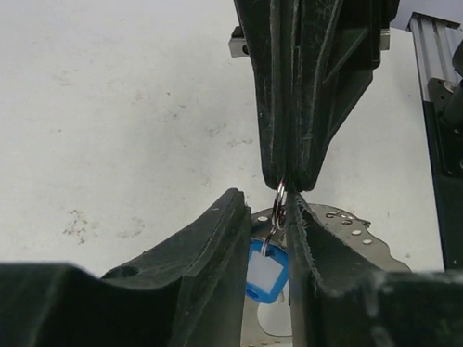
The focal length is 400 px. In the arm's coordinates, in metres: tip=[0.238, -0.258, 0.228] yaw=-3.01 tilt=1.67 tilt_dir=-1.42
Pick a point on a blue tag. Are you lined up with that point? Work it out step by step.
Blue tag: pixel (267, 267)
Spot straight below the gripper: (264, 197)
Offset right in the picture: about 0.006 m
Offset up in the picture: about -0.012 m
Picture right, in the arm's axes = (cos(yaw), sin(yaw)) = (cos(-3.01), sin(-3.01)) = (-0.991, -0.131)
Picture up, in the arm's axes = (-sin(yaw), cos(yaw)) = (0.131, -0.991)
Move = offset right * picture right + offset up * picture up = 0.006 * (-0.991, -0.131) + (-0.012) * (0.131, -0.991) = (-0.008, 0.011) m
Target = tip + move = (0.238, -0.258) + (-0.008, 0.011) = (0.230, -0.247) m
Length of the move = sqrt((-0.008)^2 + 0.011^2) = 0.014 m
Lined up (within 0.02 m)? 0.014 < 0.02, so yes
